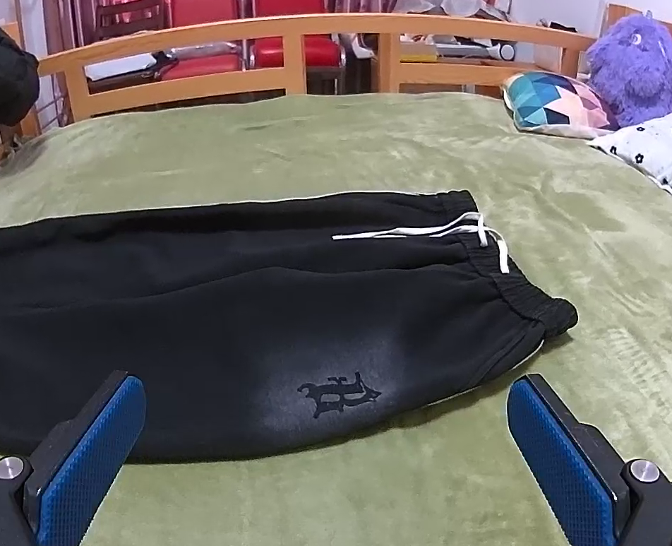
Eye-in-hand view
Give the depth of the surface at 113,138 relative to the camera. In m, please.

It's roughly 0.98 meters from the lens.

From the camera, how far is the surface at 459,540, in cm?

It's roughly 27 centimeters from the lens.

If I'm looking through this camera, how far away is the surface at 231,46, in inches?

Estimated at 71 inches.

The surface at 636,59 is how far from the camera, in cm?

Its depth is about 94 centimeters.

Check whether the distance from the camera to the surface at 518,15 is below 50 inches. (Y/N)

N

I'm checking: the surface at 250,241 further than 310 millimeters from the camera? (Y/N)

Y

